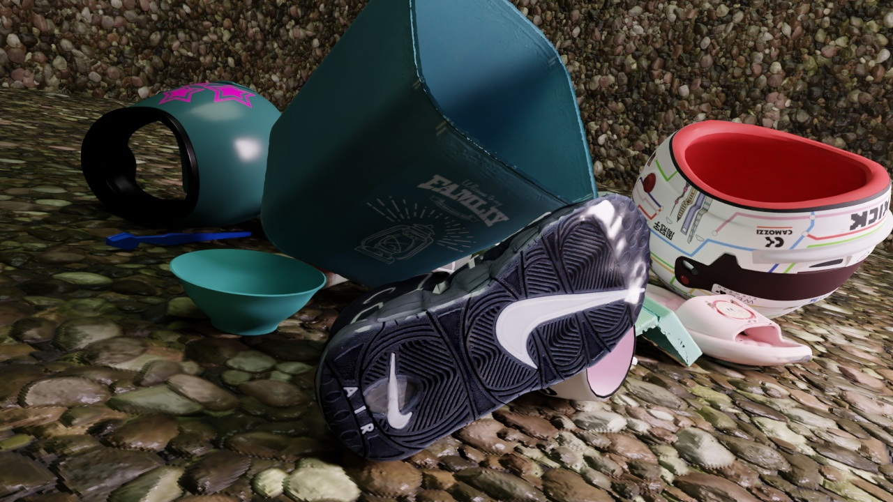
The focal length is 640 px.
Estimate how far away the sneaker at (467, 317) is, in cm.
44.9
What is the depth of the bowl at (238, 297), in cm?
52.5
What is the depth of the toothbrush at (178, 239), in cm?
72.2
